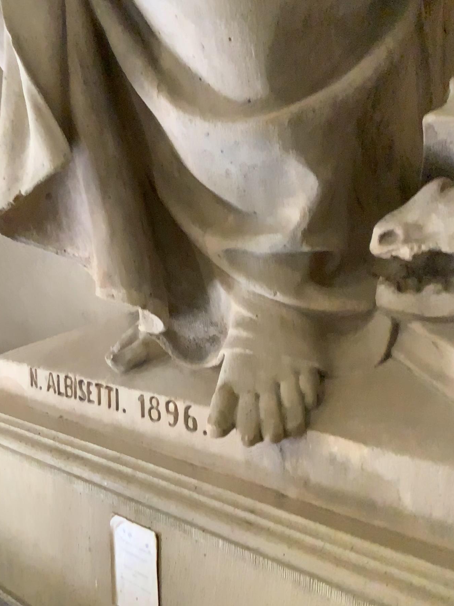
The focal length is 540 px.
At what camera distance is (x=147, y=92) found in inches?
37.9

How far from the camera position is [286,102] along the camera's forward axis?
905mm

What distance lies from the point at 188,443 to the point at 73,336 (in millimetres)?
613

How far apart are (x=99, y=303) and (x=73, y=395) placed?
3.53 feet

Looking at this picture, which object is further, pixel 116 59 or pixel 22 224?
pixel 22 224

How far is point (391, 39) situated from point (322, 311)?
0.51 m

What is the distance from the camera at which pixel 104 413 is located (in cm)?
131

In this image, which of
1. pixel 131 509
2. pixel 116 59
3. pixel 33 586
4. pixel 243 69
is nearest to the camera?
pixel 243 69

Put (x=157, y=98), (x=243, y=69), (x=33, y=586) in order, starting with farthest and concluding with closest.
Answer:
(x=33, y=586)
(x=157, y=98)
(x=243, y=69)

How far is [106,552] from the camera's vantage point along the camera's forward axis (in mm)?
1200

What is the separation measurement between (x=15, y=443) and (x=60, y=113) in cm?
86

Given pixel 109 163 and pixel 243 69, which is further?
pixel 109 163

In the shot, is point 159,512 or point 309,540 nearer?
point 309,540

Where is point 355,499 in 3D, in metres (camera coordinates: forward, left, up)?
(0.90, -0.21, -0.33)

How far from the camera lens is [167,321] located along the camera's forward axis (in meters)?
1.18

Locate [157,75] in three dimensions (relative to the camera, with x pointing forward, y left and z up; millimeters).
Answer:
(976, 124, 407)

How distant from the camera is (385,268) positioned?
1110 mm

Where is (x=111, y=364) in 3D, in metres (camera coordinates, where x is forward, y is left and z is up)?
(1.33, 0.28, -0.15)

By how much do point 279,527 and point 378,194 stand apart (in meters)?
0.70

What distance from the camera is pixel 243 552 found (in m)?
0.95

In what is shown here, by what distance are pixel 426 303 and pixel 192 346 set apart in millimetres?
528

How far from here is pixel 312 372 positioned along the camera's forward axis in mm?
1010

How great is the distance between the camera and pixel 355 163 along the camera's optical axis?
116cm
